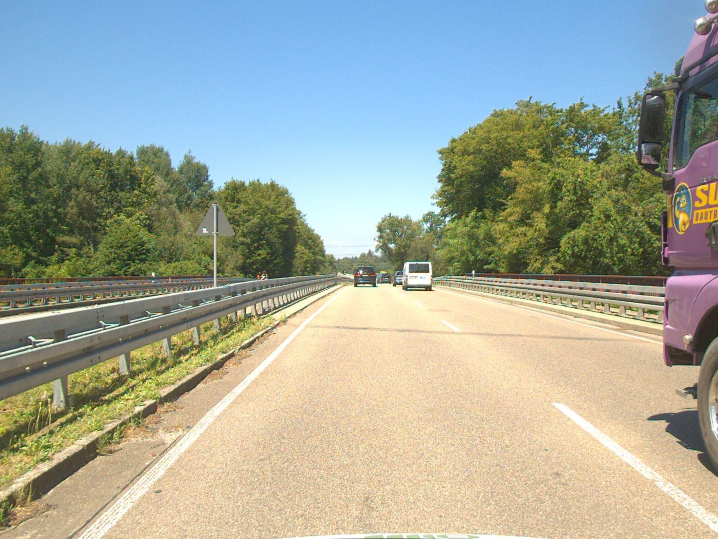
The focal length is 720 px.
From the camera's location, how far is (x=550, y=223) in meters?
52.7

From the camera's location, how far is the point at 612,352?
38.0 ft

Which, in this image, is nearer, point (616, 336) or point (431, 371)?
point (431, 371)

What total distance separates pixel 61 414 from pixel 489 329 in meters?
10.6

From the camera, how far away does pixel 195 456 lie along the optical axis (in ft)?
18.8

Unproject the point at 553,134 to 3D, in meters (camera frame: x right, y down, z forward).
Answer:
(16.03, -10.52, 59.00)

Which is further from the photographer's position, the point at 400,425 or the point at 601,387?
the point at 601,387

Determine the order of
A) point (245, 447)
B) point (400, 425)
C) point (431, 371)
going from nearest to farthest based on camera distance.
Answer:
point (245, 447), point (400, 425), point (431, 371)

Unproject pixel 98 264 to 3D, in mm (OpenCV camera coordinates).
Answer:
(-26158, -476, 73922)

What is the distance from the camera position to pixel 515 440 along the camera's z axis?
19.8ft

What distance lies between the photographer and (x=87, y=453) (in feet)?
17.9

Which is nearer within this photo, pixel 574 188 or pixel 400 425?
pixel 400 425

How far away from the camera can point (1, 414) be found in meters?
6.86

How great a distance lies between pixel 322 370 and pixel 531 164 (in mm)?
44695

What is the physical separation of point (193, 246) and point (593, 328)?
64059mm

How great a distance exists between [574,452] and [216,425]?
3198mm

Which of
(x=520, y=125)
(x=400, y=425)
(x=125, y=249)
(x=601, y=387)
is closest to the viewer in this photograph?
(x=400, y=425)

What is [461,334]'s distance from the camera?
14.6m

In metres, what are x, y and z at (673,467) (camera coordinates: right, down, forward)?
(2.30, 1.38, 5.23)

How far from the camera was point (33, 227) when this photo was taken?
252ft

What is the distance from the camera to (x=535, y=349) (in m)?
12.1

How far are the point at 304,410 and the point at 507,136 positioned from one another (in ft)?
173

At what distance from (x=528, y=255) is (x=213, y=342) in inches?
1563
